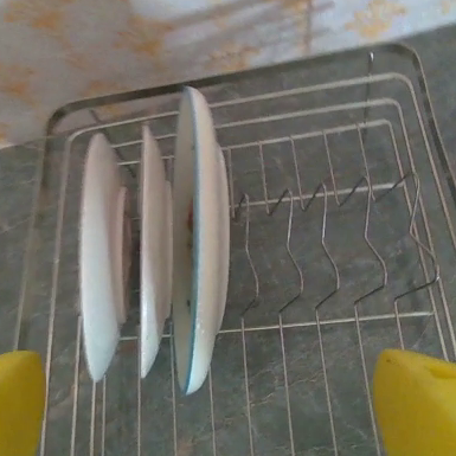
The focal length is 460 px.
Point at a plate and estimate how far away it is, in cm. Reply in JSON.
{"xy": [103, 232], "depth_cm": 27.8}
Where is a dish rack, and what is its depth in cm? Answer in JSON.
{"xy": [359, 261], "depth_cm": 39.9}
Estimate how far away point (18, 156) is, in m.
0.53
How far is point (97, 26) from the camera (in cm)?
40.9
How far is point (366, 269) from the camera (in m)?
0.40
